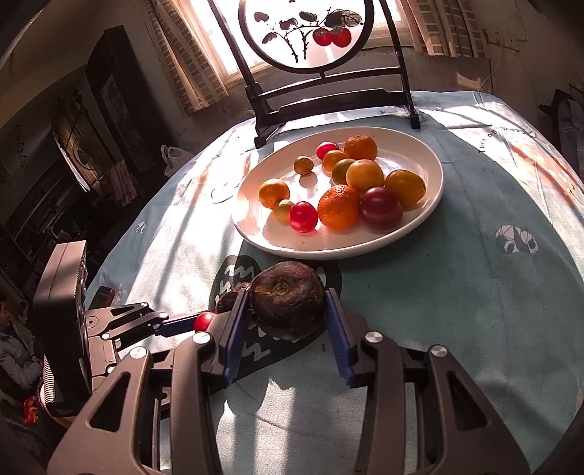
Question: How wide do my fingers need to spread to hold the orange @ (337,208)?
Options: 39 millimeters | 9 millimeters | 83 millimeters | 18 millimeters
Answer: 39 millimeters

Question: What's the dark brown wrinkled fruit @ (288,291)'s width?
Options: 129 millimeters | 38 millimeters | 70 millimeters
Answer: 38 millimeters

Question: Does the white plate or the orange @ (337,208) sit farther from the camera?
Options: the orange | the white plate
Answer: the white plate

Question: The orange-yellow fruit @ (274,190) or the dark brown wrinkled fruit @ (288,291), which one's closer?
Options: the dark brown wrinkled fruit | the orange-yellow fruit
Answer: the dark brown wrinkled fruit

